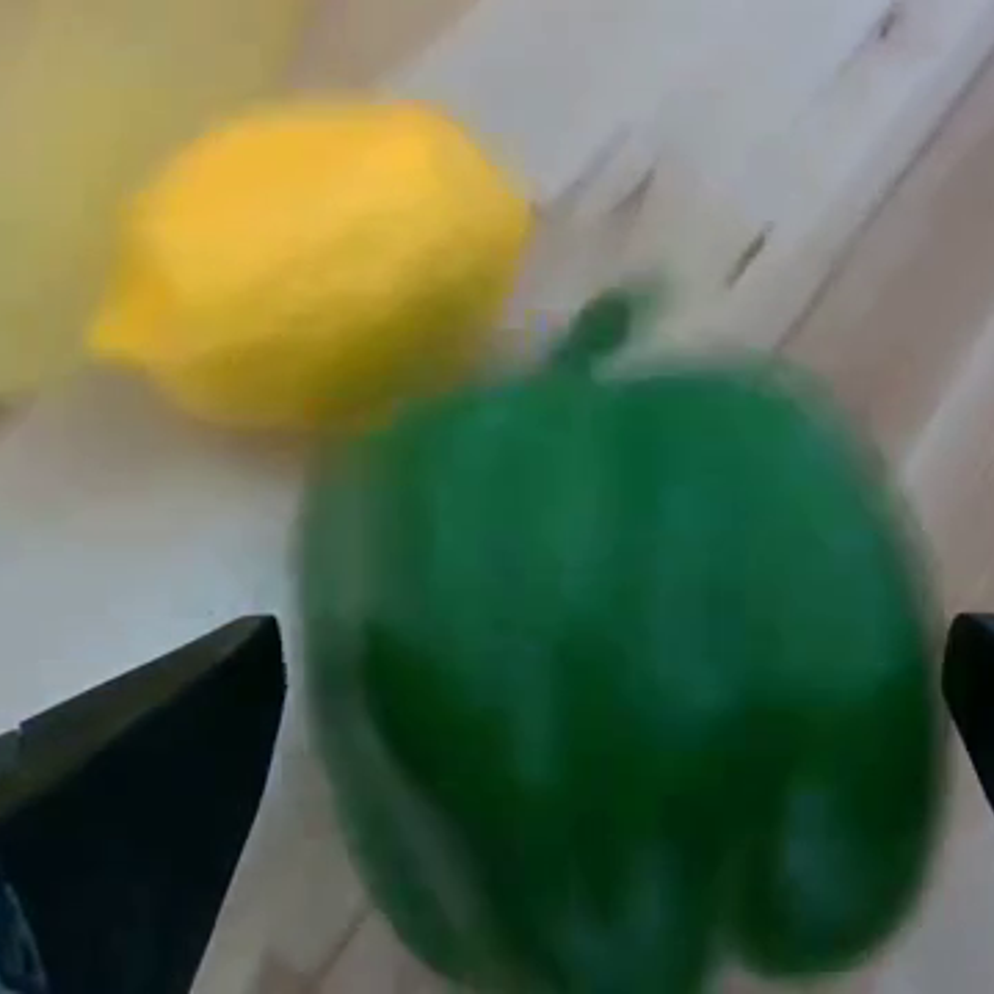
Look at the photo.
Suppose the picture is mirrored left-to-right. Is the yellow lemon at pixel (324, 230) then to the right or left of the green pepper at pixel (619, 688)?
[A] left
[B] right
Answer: B
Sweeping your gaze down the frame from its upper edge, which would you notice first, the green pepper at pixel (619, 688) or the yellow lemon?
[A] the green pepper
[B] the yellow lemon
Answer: B
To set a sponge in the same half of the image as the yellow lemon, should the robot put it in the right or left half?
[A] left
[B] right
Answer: A
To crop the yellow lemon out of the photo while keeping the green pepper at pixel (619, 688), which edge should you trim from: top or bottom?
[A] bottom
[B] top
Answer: B
